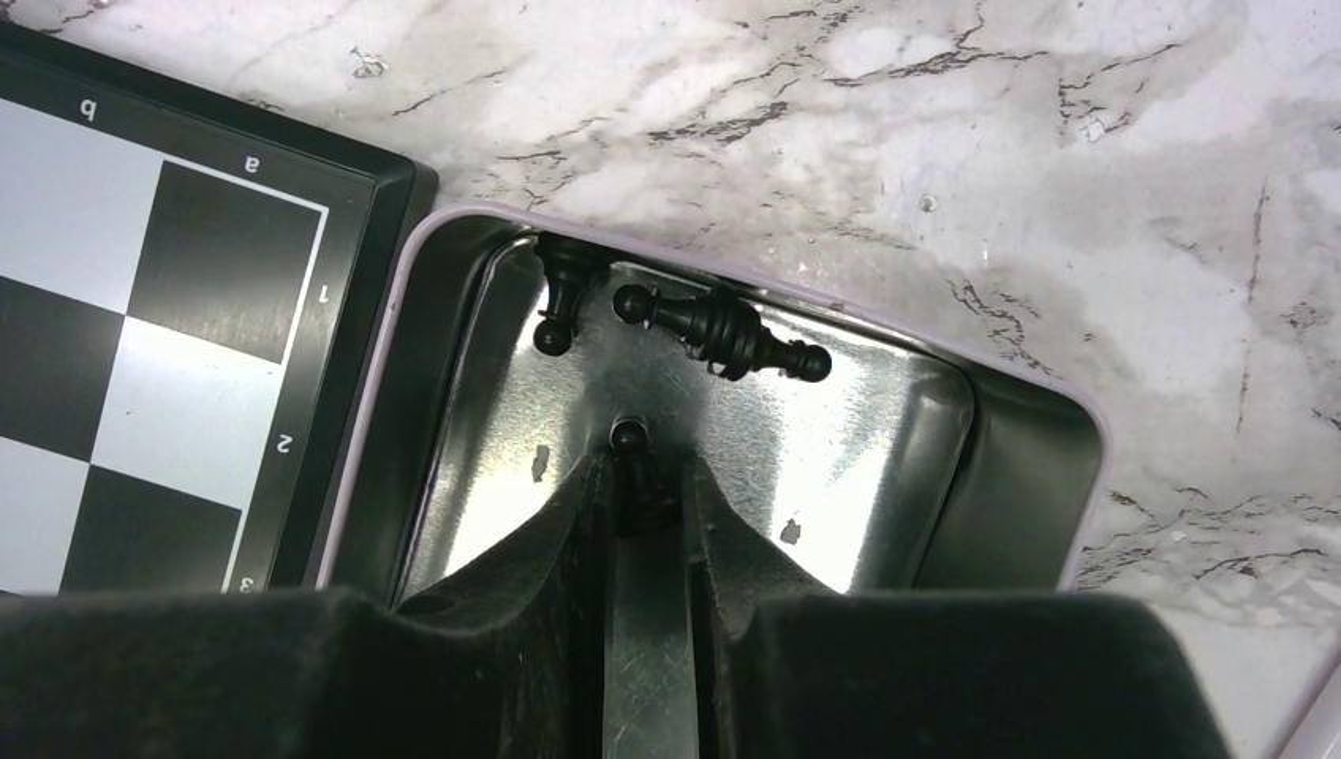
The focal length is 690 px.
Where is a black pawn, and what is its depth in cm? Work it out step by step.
Location: (713, 323)
Endpoints: (638, 284), (808, 382)
Size in the image = √((808 − 638)² + (382 − 284)²) = 196 px
Physical size ≈ 4.2 cm
Depth = focal length × physical size ÷ size in the image = 690 × 4.2 ÷ 196 = 14.8 cm
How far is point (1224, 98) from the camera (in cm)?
14.9
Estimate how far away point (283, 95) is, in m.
0.146
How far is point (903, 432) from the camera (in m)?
0.153
